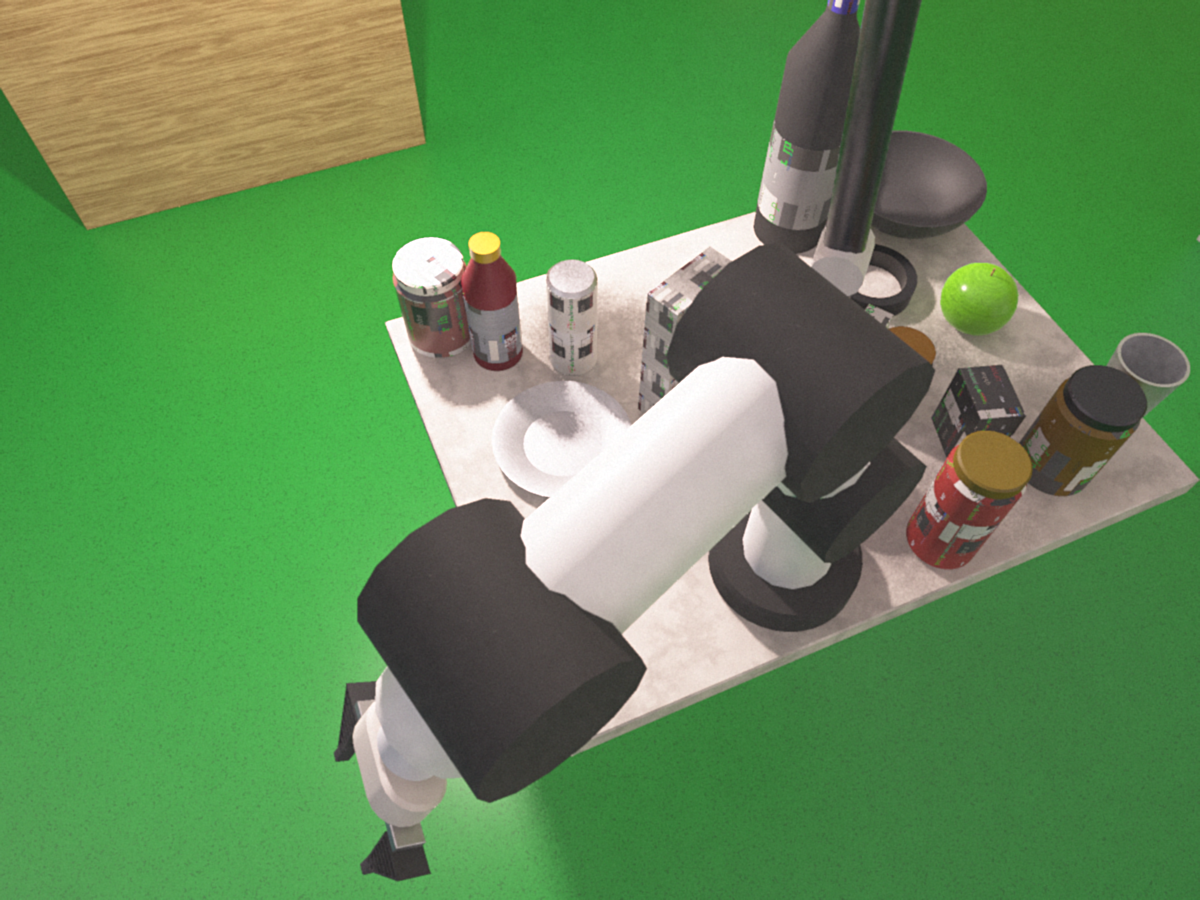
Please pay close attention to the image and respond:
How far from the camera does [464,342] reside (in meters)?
1.019

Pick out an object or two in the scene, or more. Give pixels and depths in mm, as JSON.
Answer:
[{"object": "plate", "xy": [555, 433], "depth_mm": 969}, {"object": "box", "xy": [977, 405], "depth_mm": 891}]

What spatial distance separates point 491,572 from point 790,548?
38.6 centimetres

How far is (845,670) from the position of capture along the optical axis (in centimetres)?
162.5

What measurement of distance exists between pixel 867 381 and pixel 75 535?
1725 millimetres

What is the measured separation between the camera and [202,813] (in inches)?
58.23

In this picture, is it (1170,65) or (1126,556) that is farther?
(1170,65)

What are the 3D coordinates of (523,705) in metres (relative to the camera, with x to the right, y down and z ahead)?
(-0.036, 0.120, 0.426)

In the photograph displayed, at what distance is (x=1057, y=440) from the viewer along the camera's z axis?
34.56 inches

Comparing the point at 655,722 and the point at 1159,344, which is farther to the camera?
the point at 655,722

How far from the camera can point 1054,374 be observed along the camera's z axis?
40.42 inches

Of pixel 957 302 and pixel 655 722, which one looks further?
pixel 655 722

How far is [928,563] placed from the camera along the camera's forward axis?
0.886m

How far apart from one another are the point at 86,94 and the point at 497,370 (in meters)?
1.524

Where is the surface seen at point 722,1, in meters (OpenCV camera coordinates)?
(0.375, -1.375, 2.786)

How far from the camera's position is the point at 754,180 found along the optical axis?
7.673 ft

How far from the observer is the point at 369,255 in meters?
2.175

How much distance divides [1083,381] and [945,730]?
0.910 metres
